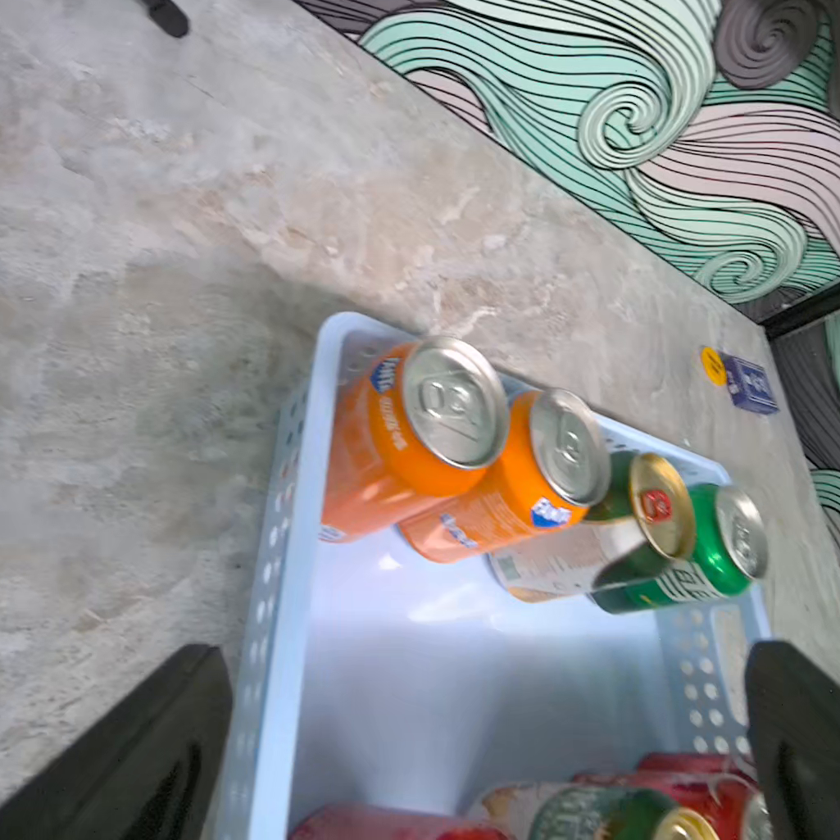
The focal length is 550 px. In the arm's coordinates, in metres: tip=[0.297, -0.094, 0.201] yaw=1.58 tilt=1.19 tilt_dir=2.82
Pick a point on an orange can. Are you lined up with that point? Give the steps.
Orange can: pixel (415, 445)
Going straight down, the gripper lands at: (252, 710)
Offset right in the picture ≈ 0.031 m
Offset up in the picture ≈ 0.081 m
Picture right, in the arm's axes = (cos(yaw), sin(yaw)) = (cos(1.58), sin(1.58)) = (-0.009, 1.000)
Picture up, in the arm's axes = (-sin(yaw), cos(yaw)) = (-1.000, -0.009)
Move = offset right × picture right + offset up × picture up = 0.031 × (-0.009, 1.000) + 0.081 × (-1.000, -0.009) = (-0.081, 0.030) m
New position = tip + move = (0.297, -0.094) + (-0.081, 0.030) = (0.216, -0.064) m
Distance to move = √((-0.081)² + 0.030²) = 0.086 m
Lined up (within 0.02 m)? 0.086 ≥ 0.02, so no
